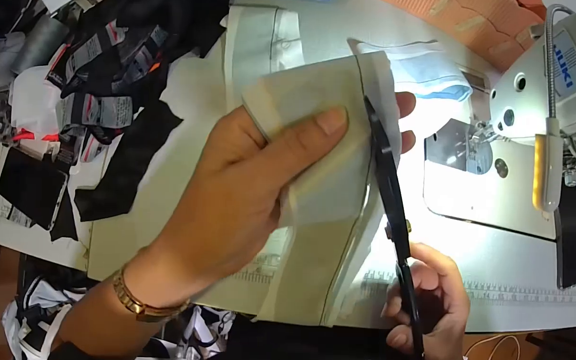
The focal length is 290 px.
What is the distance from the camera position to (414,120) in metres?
0.297

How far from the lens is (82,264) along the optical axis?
264mm

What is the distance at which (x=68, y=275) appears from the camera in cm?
44.4

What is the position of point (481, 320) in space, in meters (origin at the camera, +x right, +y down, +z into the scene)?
(0.224, 0.147, 0.250)

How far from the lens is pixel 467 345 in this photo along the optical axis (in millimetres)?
838

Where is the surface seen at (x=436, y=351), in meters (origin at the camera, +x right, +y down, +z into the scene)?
(0.116, 0.124, 0.172)

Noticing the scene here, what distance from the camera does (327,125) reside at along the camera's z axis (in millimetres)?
132

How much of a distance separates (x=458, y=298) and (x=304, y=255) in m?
0.131

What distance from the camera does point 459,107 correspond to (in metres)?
0.306

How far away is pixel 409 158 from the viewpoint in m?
0.293

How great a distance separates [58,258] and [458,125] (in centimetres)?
50.9

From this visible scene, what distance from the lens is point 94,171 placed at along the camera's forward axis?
0.936 feet

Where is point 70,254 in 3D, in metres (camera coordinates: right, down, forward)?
(-0.254, 0.076, 0.264)

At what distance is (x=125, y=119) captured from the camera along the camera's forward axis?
0.290 metres
